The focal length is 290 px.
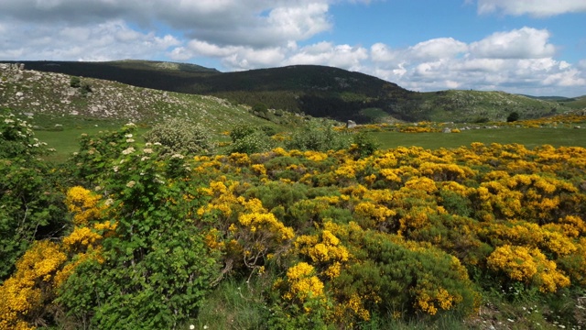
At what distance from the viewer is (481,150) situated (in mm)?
16391

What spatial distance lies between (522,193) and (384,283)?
714cm

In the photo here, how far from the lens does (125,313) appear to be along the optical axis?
4.00 metres

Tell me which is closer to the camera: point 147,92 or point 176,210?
point 176,210

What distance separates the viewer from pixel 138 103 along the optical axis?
166ft

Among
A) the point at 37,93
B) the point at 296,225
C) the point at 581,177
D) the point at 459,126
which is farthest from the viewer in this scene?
the point at 37,93

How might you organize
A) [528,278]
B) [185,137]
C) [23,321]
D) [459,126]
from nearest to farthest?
[23,321]
[528,278]
[185,137]
[459,126]

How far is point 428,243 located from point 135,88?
6125 centimetres

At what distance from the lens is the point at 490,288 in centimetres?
577

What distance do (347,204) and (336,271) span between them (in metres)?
3.89

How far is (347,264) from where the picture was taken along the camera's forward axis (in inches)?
219

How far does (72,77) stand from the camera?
1991 inches

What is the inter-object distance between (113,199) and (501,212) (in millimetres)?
9922

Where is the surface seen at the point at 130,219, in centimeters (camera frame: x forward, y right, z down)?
(471, -266, 89)

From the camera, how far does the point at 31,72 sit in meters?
48.2

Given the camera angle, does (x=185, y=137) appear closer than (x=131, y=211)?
No

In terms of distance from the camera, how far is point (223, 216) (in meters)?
6.71

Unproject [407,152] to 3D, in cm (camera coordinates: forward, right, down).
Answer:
(1541, 616, -66)

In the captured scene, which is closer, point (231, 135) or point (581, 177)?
point (581, 177)

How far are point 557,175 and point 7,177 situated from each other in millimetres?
17023

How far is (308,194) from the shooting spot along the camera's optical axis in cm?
984

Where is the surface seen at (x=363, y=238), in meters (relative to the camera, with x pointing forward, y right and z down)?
(6.40, 1.56, 1.64)

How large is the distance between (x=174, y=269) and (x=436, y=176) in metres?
10.9
